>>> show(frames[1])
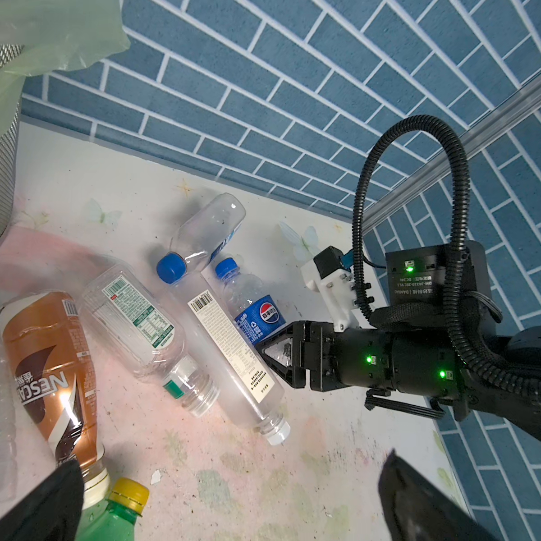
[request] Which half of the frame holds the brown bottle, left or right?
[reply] left
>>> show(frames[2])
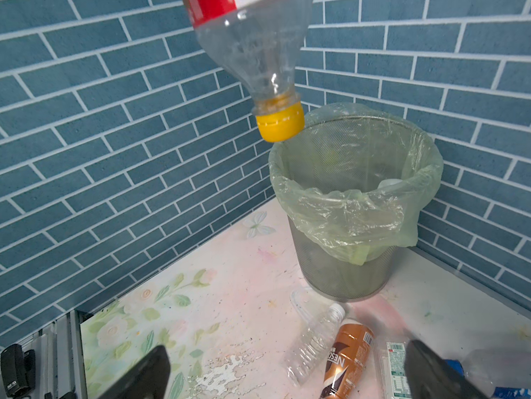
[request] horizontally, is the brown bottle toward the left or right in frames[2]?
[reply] right
